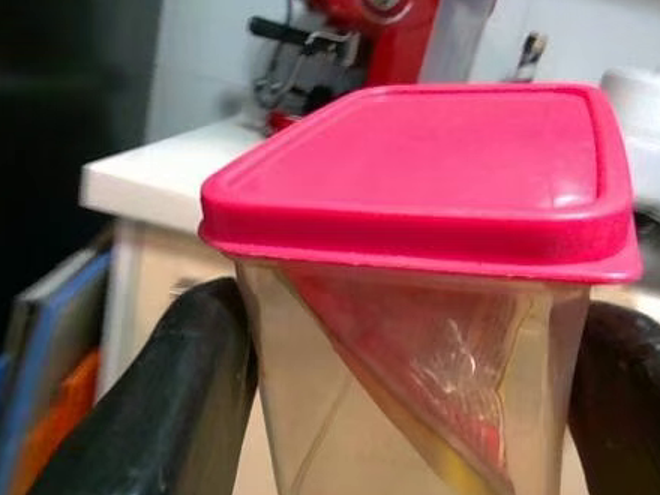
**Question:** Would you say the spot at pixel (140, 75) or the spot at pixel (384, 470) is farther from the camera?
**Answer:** Of the spot at pixel (140, 75) and the spot at pixel (384, 470), the one sitting further away is the spot at pixel (140, 75).

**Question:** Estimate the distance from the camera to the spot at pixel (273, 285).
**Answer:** The distance between the lens and the spot at pixel (273, 285) is 3.6 inches.

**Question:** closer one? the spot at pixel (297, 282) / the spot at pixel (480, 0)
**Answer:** Out of the spot at pixel (297, 282) and the spot at pixel (480, 0), closest to the camera is the spot at pixel (297, 282).

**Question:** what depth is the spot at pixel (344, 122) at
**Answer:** The image puts the spot at pixel (344, 122) at a depth of 5.3 inches.

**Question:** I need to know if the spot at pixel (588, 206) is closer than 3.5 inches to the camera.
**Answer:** yep

